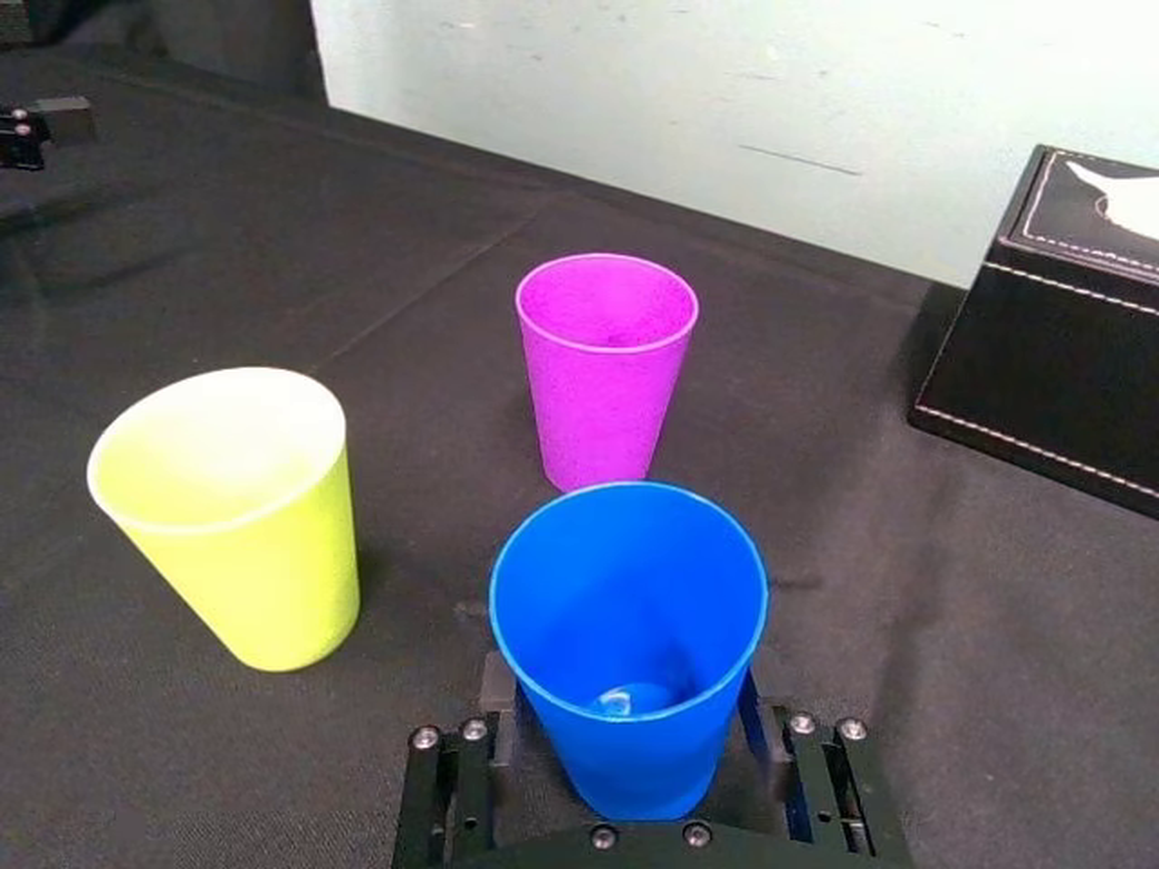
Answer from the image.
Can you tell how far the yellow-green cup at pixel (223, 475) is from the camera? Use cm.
21.6 cm.
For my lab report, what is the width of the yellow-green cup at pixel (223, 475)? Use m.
0.060 m.
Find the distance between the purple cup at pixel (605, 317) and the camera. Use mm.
289 mm.
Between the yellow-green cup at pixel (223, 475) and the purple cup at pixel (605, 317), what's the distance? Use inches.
6.0 in.
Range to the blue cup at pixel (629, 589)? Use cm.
18.6 cm.
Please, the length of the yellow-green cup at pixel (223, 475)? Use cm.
8.8 cm.
